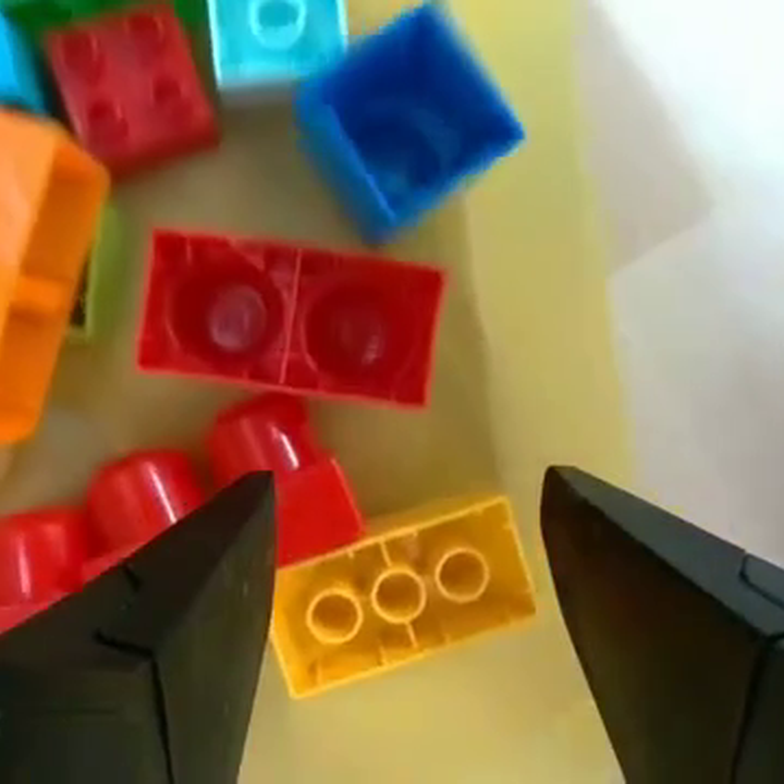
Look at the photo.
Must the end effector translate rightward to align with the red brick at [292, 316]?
No.
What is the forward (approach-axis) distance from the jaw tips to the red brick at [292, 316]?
5.3 centimeters.
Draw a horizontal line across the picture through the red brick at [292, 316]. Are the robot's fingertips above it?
No.
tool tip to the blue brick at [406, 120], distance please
9.7 centimeters.
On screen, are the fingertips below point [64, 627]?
No.
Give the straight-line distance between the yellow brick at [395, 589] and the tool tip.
6.6 centimeters.
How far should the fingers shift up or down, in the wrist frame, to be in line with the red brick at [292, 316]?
Up: 1.7 centimeters.
